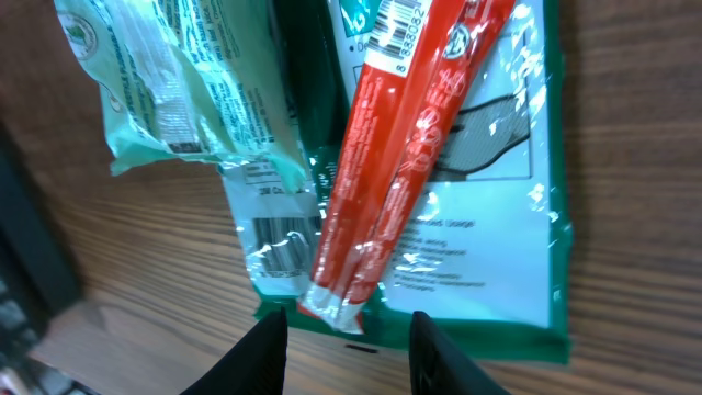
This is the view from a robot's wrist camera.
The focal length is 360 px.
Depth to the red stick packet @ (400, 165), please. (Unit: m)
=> 0.106 m
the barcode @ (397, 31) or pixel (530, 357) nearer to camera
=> The barcode @ (397, 31)
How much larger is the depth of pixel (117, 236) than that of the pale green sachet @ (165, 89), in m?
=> 0.149 m
